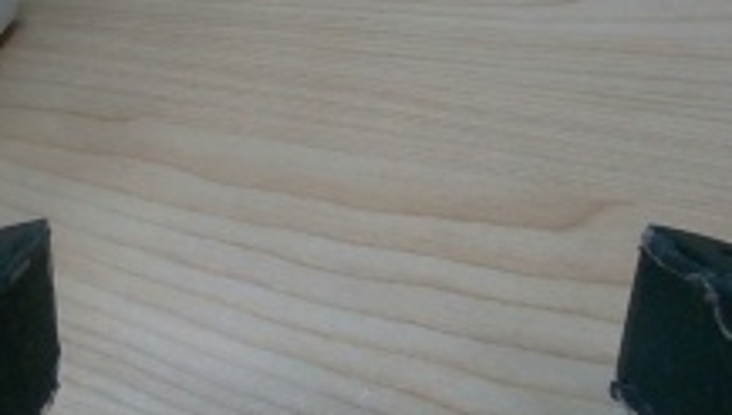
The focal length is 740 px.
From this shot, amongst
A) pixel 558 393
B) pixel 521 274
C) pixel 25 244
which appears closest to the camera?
pixel 25 244

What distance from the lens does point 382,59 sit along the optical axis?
0.23 metres

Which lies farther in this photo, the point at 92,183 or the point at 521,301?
the point at 92,183

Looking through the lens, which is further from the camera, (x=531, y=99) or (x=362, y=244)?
(x=531, y=99)

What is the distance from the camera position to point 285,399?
5.65 inches

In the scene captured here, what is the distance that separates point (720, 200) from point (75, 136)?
0.555 ft

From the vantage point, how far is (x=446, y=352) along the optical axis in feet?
0.49

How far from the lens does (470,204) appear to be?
18.1cm

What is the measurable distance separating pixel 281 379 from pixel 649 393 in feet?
0.25

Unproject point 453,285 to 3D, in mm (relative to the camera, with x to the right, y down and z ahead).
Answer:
(18, 17, 163)

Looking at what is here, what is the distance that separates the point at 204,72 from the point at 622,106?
0.398 feet

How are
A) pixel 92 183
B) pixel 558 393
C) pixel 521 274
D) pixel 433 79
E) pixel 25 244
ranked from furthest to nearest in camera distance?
pixel 433 79 > pixel 92 183 > pixel 521 274 > pixel 558 393 > pixel 25 244

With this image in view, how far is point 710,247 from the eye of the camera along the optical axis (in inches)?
3.59

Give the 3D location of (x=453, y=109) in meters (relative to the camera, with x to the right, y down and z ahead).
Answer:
(0.023, -0.027, 0.207)

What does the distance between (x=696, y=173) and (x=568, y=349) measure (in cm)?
6.2

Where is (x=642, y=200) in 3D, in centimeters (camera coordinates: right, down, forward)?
(6.3, -0.1, 18.0)

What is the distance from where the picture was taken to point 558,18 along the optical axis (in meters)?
0.24

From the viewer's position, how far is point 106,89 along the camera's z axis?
0.738ft

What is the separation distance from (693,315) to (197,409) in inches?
3.69

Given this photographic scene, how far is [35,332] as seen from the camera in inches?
3.33

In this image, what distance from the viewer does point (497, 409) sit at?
141mm

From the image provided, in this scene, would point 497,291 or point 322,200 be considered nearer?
point 497,291

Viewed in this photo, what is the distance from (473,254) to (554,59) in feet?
0.27
